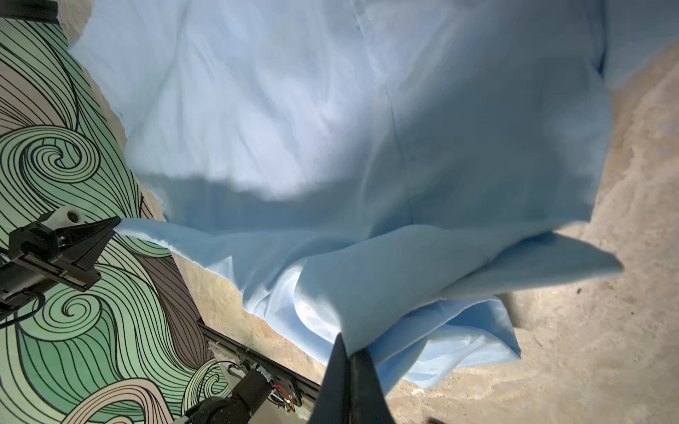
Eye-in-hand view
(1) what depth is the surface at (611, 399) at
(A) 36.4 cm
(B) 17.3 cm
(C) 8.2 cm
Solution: B
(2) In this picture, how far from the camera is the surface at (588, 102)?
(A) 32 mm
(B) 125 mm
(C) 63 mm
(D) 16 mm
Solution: B
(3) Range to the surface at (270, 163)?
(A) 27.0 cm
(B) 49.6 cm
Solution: A
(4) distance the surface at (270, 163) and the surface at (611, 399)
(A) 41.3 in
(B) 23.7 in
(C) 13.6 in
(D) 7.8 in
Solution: C
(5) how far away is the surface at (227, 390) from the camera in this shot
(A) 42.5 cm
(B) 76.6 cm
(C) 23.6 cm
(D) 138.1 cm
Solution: B
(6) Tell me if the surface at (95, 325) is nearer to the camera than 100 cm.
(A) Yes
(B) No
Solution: A
